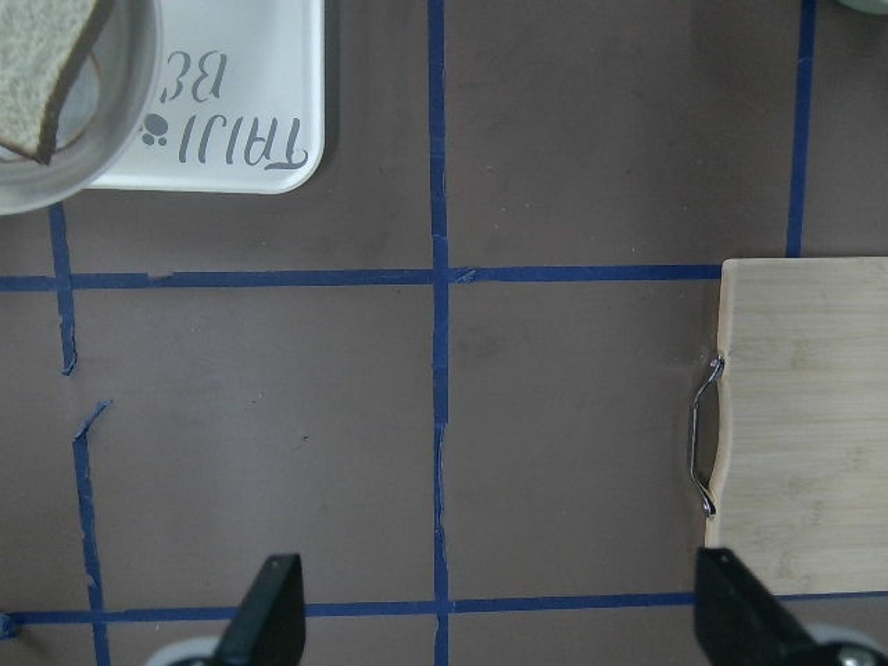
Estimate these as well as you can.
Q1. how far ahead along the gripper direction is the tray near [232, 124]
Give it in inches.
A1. Estimated 10.2 in.

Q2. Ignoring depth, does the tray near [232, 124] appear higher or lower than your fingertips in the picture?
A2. In the picture, the tray near [232, 124] appears higher than the fingertips.

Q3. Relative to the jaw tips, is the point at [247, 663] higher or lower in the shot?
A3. The point at [247, 663] is lower in the shot.

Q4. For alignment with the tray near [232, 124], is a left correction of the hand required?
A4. yes

